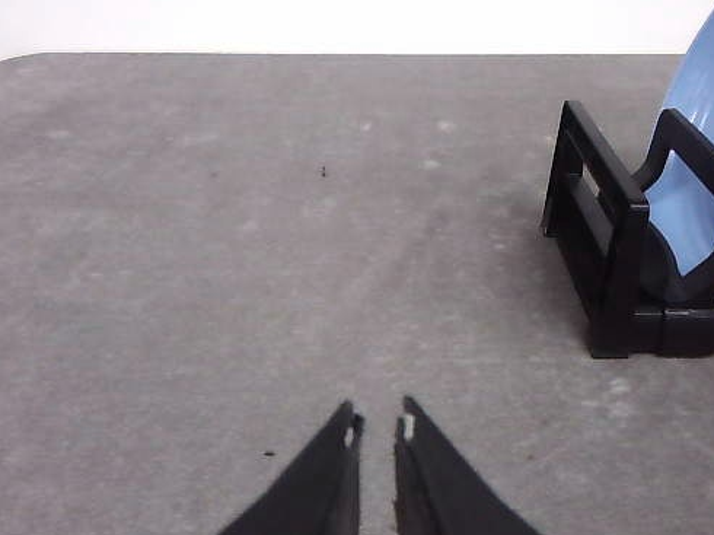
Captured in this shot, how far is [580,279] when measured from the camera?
34.1 cm

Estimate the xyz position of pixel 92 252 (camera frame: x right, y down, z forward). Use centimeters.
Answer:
(-15.1, -0.8, 38.5)

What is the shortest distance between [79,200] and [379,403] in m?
0.268

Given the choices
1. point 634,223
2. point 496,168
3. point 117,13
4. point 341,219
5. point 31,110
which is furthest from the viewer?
point 117,13

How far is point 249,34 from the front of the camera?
27.67 inches

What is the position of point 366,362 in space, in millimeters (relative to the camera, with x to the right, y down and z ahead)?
(4, 44, 304)

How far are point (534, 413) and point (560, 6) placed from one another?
536 millimetres

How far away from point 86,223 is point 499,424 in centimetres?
28.1

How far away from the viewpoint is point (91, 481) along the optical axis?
0.828 feet

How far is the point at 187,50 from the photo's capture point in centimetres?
71.6

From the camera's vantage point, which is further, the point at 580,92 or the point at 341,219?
the point at 580,92

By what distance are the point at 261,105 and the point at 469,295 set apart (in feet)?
1.047

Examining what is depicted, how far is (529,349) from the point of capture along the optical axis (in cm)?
31.0

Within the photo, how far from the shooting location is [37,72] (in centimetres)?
66.9

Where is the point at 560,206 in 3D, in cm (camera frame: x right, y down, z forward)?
(11.7, -3.5, 37.8)

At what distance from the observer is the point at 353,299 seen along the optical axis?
0.343 meters

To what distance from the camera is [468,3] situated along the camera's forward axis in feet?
2.226

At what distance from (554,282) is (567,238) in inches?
1.17

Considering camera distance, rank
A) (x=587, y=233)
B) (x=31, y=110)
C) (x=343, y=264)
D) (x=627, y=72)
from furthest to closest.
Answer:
(x=627, y=72) → (x=31, y=110) → (x=343, y=264) → (x=587, y=233)

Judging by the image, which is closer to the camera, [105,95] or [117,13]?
[105,95]

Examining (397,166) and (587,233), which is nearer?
(587,233)

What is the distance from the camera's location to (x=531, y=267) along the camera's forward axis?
0.367 m

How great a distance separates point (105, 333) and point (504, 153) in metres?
0.310
